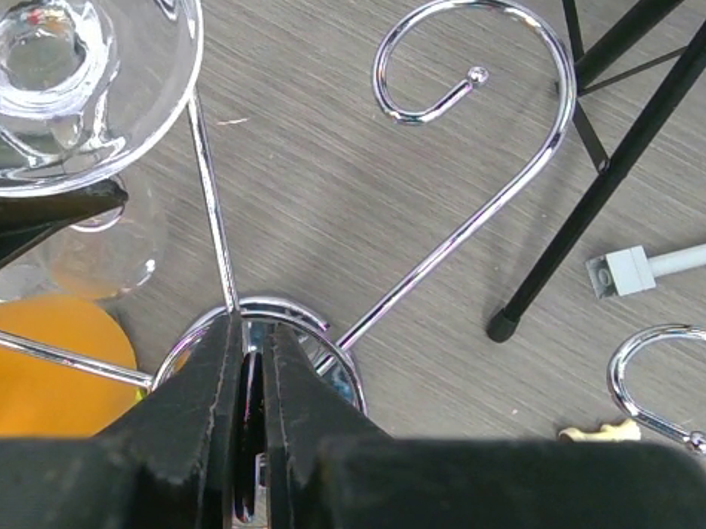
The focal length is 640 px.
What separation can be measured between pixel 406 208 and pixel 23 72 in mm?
388

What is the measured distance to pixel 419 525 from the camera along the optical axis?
0.03 meters

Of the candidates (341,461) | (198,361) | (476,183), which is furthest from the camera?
(476,183)

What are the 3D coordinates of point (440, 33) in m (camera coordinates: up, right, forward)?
(0.192, 0.070, 0.545)

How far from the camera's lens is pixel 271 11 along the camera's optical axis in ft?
1.73

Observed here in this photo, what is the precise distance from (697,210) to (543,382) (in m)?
0.19

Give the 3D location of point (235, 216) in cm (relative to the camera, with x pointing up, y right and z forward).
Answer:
(3.8, -9.3, 49.5)

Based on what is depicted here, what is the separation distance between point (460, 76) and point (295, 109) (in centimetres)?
13.8

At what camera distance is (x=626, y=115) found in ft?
1.81

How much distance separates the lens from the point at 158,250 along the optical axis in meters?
0.48

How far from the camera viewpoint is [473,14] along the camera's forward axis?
55.2cm

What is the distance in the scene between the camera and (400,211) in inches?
20.24

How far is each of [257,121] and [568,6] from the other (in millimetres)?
243

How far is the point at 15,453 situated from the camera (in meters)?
0.03

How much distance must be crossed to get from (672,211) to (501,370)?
189 millimetres

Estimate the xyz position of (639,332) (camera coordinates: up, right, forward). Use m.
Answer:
(-0.051, 0.215, 0.521)

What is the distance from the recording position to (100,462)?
0.03 m

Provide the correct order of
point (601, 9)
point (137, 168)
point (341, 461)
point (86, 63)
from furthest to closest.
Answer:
1. point (601, 9)
2. point (137, 168)
3. point (86, 63)
4. point (341, 461)

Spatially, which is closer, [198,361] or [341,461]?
[341,461]

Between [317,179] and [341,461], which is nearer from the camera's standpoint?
[341,461]

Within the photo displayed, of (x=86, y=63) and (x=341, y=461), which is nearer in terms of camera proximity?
(x=341, y=461)

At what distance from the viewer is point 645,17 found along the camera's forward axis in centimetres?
42.2

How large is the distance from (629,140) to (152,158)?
1.091ft
